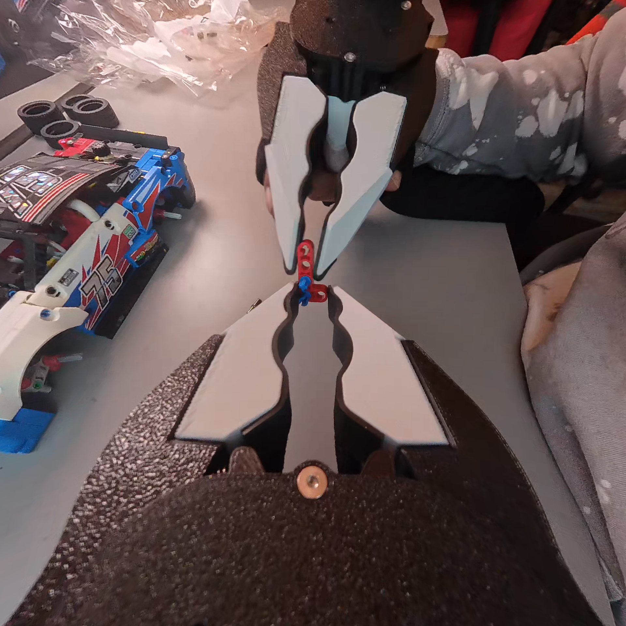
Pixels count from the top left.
The surface at [141, 204] lies at roughly 0.218 m from the camera.
The surface at [617, 126] lies at roughly 0.207 m from the camera.
The surface at [75, 275] lies at roughly 0.182 m from the camera.
The surface at [322, 473] lies at roughly 0.054 m from the camera.
The surface at [487, 89] lies at roughly 0.227 m from the camera.
